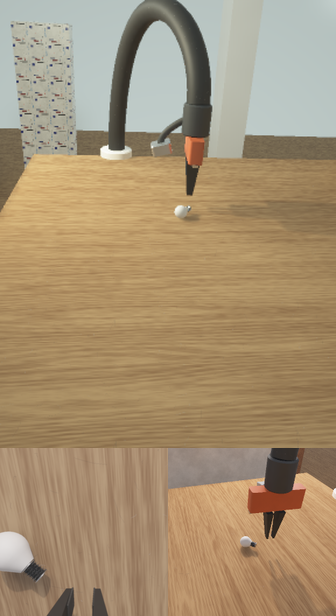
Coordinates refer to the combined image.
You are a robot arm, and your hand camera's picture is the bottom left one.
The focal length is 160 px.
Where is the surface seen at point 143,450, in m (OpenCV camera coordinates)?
(0.037, -0.050, 0.099)

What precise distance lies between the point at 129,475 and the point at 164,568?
0.236 ft

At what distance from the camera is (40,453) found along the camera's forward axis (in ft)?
0.353

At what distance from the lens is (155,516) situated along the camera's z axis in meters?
0.108

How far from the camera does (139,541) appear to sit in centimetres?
11.4

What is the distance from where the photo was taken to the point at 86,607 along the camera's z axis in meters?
0.134

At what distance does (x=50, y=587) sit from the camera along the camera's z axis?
13.3 centimetres

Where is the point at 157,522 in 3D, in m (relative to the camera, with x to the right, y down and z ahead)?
(0.050, -0.007, 0.109)

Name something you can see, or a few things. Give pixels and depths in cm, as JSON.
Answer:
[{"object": "bulb", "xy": [12, 555], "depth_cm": 10.3}]

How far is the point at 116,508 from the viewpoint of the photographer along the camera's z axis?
0.362 feet

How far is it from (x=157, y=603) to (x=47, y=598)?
88 mm

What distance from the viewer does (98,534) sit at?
117 millimetres

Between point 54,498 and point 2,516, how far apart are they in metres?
0.040

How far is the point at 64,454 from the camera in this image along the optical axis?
0.106 metres

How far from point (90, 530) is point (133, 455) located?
0.056 m
